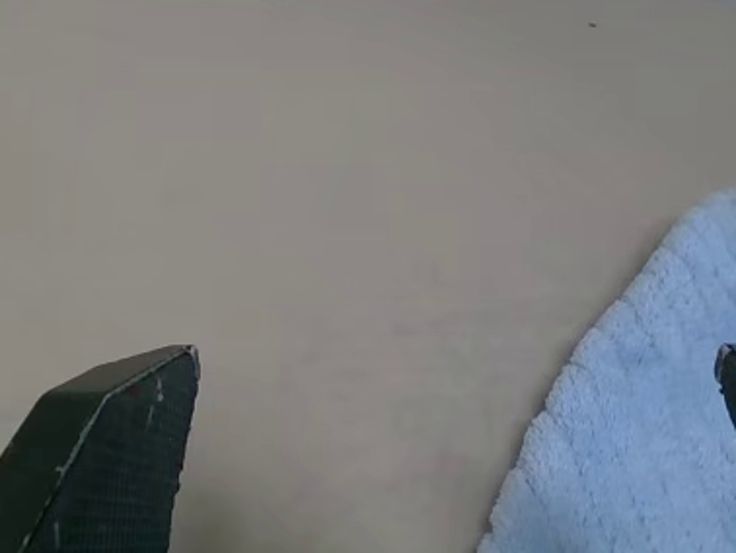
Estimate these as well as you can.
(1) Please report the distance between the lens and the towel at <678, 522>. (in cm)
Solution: 17.1 cm
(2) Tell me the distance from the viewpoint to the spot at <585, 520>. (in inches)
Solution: 6.4 in
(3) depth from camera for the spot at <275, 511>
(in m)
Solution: 0.161 m
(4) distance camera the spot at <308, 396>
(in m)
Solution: 0.192 m
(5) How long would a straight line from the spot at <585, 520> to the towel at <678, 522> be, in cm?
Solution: 2.5 cm
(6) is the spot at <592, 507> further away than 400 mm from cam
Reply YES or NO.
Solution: NO
